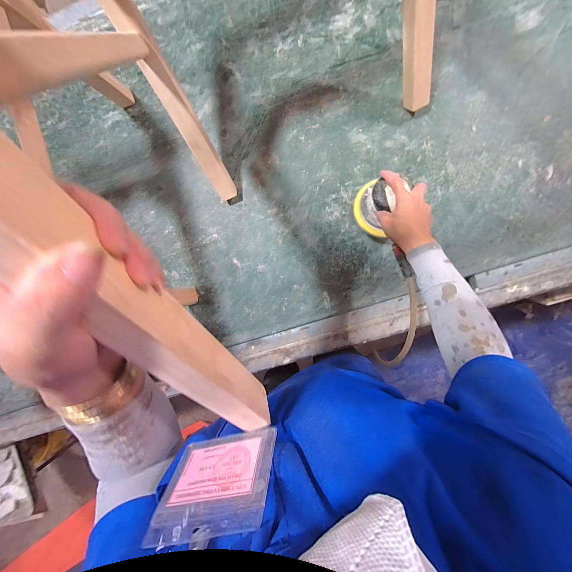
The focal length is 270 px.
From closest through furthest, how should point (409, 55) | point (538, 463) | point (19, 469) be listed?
1. point (538, 463)
2. point (409, 55)
3. point (19, 469)

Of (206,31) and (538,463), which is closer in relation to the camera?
(538,463)

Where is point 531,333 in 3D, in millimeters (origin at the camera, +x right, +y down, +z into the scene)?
(1182, 231, 1286)

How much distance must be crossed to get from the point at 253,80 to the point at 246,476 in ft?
2.397

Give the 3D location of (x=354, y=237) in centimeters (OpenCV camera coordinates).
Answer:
(15.4, -10.9, 59.8)

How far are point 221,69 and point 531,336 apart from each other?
1.665 m

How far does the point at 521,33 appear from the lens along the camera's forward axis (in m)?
0.542

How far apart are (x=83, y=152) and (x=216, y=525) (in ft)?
2.676

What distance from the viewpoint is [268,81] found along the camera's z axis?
1.961ft

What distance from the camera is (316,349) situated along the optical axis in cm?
63.4

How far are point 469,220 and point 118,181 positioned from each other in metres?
0.810

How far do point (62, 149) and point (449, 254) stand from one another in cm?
94.4

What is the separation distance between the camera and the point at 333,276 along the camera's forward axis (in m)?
0.612

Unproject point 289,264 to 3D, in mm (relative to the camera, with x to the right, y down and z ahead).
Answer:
(7, -50, 618)

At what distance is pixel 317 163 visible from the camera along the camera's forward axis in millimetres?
599

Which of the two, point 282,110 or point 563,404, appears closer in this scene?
point 282,110

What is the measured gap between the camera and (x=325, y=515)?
0.186 m

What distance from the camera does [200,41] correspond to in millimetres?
605

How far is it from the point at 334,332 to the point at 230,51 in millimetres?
682

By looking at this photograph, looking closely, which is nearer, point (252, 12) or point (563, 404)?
point (252, 12)

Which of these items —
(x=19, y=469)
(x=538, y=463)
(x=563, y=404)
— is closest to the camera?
(x=538, y=463)

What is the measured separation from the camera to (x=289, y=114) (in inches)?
23.57

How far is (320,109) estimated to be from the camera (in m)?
0.590
